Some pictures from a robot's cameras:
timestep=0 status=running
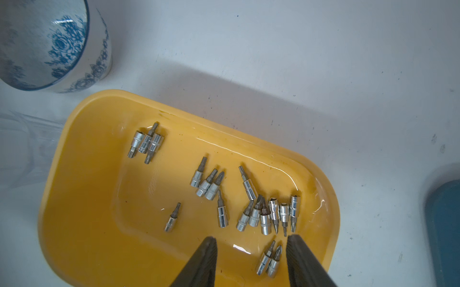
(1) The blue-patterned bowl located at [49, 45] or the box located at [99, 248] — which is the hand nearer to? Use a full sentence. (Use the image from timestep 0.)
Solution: Among the blue-patterned bowl located at [49, 45] and the box located at [99, 248], the end effector's fingertips are closer to the box.
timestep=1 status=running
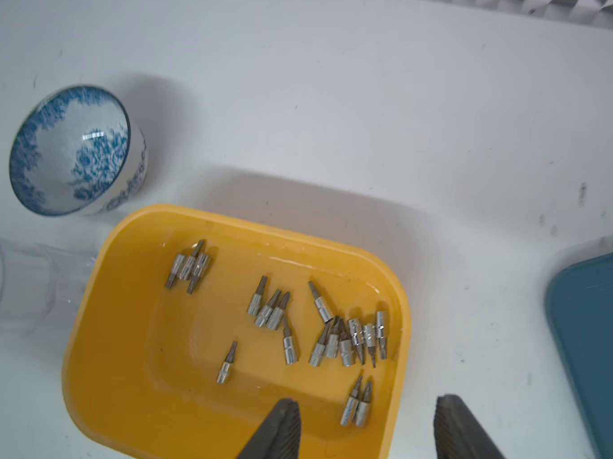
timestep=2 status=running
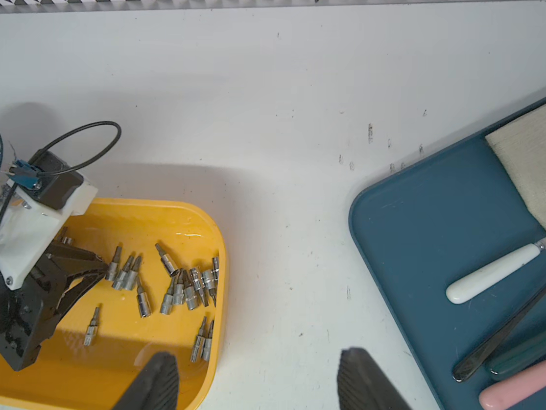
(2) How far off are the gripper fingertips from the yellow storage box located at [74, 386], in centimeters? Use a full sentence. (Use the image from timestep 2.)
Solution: From the fingertips, the distance to the yellow storage box located at [74, 386] comes to 28.4 cm.
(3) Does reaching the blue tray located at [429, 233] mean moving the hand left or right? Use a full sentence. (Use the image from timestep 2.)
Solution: The blue tray located at [429, 233] lies to the gripper's right.
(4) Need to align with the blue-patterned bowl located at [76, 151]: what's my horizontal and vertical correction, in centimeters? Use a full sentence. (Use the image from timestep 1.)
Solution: The lateral and vertical move bringing the gripper in line with the blue-patterned bowl located at [76, 151] is 27.4 cm left and 2.0 cm up.
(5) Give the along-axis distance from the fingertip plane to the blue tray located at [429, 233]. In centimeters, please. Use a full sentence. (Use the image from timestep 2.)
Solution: Only counting the approach direction, the blue tray located at [429, 233] is forward of the fingertip plane by 19.5 cm.
